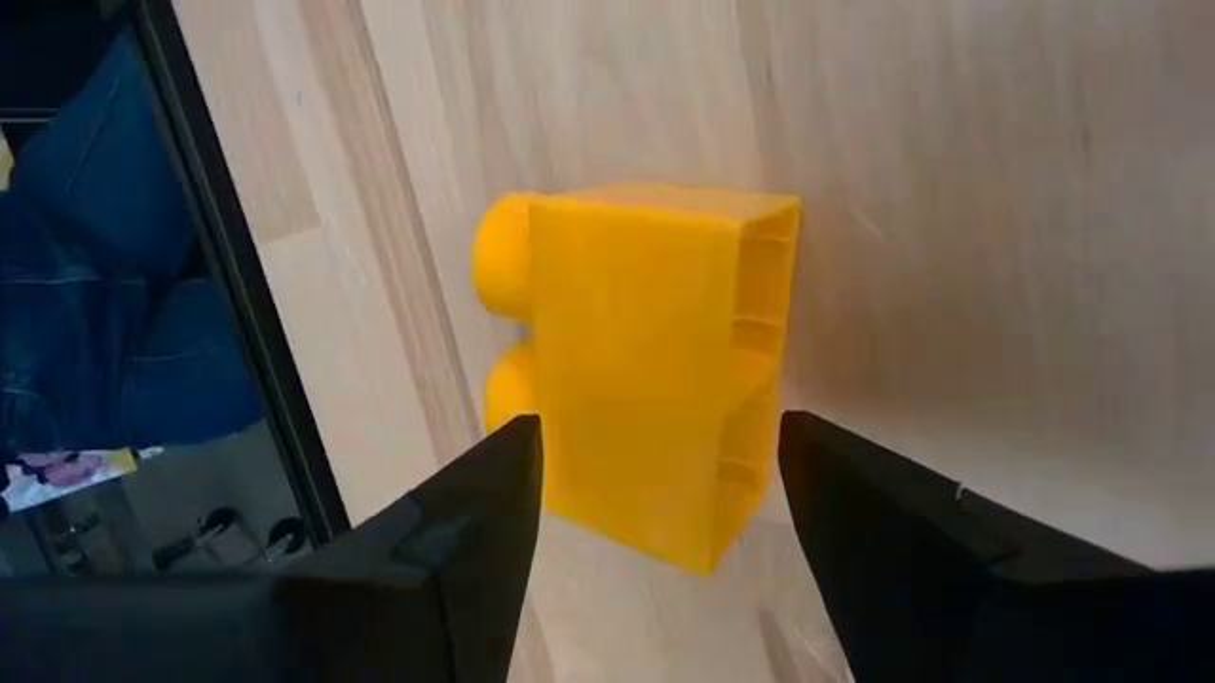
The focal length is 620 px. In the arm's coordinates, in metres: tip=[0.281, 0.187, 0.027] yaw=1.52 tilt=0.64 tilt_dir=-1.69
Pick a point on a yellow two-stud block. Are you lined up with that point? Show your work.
Yellow two-stud block: at (646, 361)
Spot straight below the gripper: (664, 447)
Error right in the image ≈ -0.001 m
Error up in the image ≈ 0.017 m
Image right, in the arm's axes = (cos(yaw), sin(yaw)) = (cos(1.52), sin(1.52)) = (0.051, 0.999)
Image up, in the arm's axes = (-sin(yaw), cos(yaw)) = (-0.999, 0.051)
Move = error right * image right + error up * image up = -0.001 * (0.051, 0.999) + 0.017 * (-0.999, 0.051) = (-0.017, 0.000) m
Target = tip + move = (0.281, 0.187) + (-0.017, 0.000) = (0.264, 0.187) m
Distance to move = sqrt((-0.017)^2 + 0.000^2) = 0.017 m
Lined up (within 0.02 m)? 0.017 < 0.02, so yes
